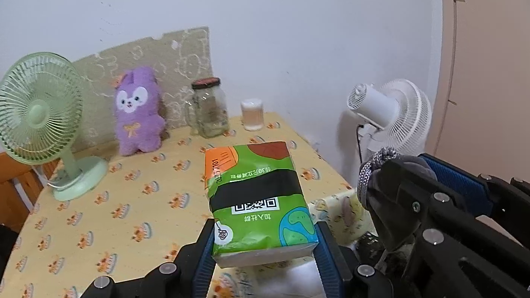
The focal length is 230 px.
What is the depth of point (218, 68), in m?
0.603
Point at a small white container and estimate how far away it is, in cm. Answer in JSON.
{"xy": [252, 115], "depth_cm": 57.5}
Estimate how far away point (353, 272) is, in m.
0.074
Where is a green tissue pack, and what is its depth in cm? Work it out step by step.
Position in the image: (258, 199)
Opposite edges: (209, 203), (303, 193)
Size in the image = sqrt((303 - 209)**2 + (203 - 193)**2) = 95 px
Real size ~ 5.0 cm
Distance = focal length * real size / size in the image = 230 * 5.0 / 95 = 12.1 cm
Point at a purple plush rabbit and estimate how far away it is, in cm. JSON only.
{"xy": [137, 113], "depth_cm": 48.9}
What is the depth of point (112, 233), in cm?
30.8
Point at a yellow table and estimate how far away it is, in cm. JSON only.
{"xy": [86, 222], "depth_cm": 32.5}
